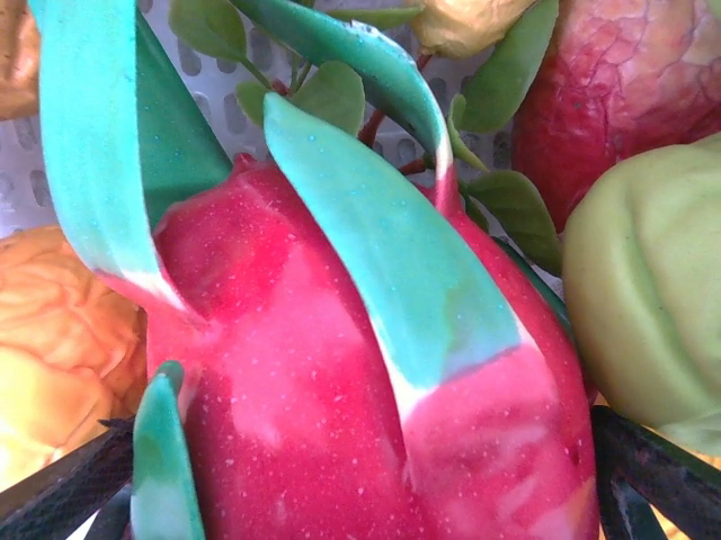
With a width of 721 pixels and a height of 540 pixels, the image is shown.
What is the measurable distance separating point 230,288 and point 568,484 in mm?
57

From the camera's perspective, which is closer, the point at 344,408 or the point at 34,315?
the point at 344,408

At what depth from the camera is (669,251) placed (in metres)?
0.066

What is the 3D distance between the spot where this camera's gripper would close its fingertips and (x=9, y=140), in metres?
0.130

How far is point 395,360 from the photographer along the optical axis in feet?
0.196

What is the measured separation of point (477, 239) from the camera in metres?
0.075

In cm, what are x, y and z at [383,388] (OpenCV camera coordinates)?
(0.3, 1.7, 6.2)

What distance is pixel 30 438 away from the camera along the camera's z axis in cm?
7.9

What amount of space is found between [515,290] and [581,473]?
2.9 centimetres

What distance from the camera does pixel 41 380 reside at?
0.081 m

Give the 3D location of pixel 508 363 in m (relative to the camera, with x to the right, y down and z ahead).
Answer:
(0.021, 0.013, 0.063)

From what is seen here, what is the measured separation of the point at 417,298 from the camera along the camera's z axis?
2.40 inches

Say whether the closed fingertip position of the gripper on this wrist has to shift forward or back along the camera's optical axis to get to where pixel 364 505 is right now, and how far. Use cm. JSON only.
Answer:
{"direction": "back", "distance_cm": 3.7}

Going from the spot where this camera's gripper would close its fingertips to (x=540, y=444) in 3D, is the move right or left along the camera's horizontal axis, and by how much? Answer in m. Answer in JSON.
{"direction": "right", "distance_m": 0.023}

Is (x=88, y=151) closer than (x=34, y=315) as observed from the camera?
Yes

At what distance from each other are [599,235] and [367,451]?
51 millimetres

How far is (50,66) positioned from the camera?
0.062 meters

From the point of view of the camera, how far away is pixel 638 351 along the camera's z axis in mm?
71

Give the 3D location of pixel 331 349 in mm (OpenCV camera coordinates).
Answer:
(-5, 11, 63)

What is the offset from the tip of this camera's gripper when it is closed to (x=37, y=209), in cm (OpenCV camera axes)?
(-10.0, -5.3, 3.6)

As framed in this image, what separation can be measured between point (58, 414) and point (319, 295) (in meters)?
0.058

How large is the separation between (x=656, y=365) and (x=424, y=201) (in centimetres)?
4.5

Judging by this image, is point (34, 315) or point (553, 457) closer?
point (553, 457)

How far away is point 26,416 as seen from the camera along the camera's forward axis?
0.078m

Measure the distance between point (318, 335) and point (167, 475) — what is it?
0.093ft
